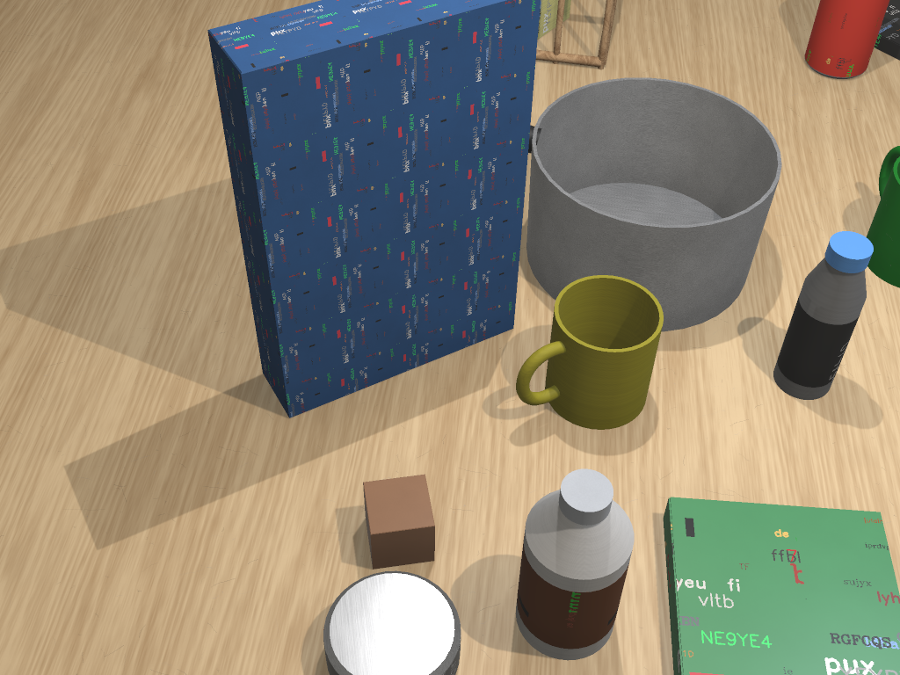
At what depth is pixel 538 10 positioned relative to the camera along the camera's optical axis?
0.70 metres

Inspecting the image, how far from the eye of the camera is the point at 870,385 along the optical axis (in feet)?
2.85

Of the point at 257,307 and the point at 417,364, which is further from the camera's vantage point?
the point at 417,364

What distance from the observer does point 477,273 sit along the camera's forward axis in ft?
2.74

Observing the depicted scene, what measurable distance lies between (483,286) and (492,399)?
8.8 cm

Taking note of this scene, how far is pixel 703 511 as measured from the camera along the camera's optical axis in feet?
2.47

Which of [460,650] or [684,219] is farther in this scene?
[684,219]

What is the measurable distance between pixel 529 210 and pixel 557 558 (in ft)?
1.25

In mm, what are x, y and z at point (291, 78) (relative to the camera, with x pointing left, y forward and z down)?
(92, 636, -149)

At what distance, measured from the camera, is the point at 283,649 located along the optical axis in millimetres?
705

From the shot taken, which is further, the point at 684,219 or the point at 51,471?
the point at 684,219

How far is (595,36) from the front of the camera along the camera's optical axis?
4.002 ft

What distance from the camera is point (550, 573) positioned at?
2.099 feet

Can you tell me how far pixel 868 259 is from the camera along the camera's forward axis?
2.516 feet

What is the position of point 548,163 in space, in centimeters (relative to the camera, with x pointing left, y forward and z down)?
(-8.7, 96.9, -15.3)

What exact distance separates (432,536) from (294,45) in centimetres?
32.5

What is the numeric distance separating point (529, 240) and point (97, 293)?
1.207ft
